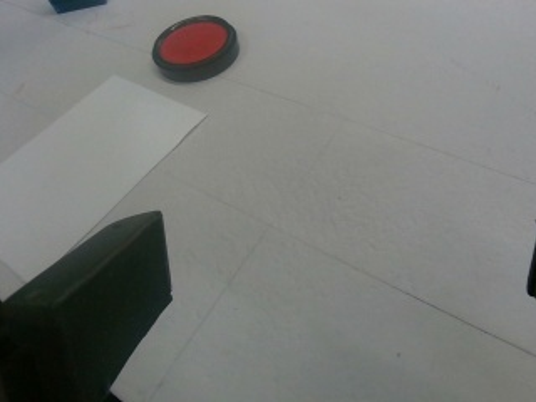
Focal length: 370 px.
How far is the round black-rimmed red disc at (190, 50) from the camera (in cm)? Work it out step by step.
Actual size ≈ 6.5 cm
Opposite edges: (156, 62), (236, 36)
Size in pixels = sqrt((236 - 156)^2 + (62 - 36)^2) = 84 px
Distance from the camera = focal length * actual size / size in pixels = 370 * 6.5 / 84 = 28.6 cm
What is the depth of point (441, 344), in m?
0.166
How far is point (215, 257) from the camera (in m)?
0.201
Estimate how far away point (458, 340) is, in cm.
16.6
